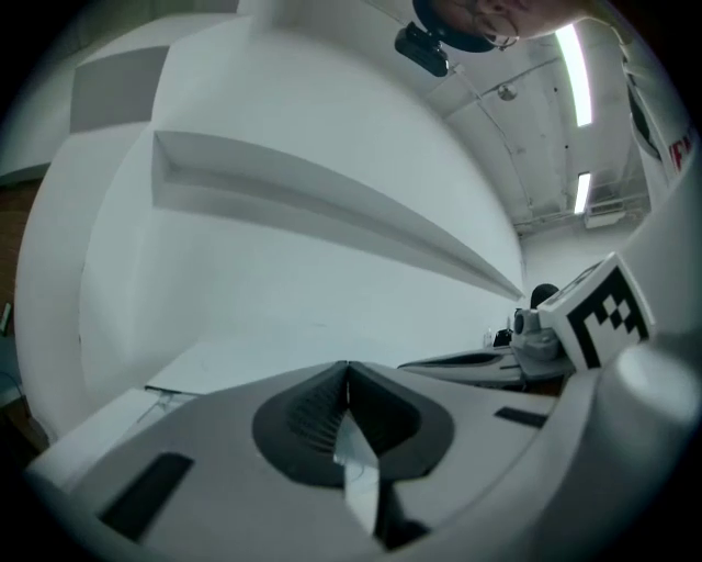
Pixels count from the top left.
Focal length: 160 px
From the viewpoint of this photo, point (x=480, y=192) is 1304 millimeters away.
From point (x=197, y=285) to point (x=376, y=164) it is 683 millimeters.
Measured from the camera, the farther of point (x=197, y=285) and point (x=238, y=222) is point (x=238, y=222).
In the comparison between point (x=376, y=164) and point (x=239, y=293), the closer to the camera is point (x=239, y=293).
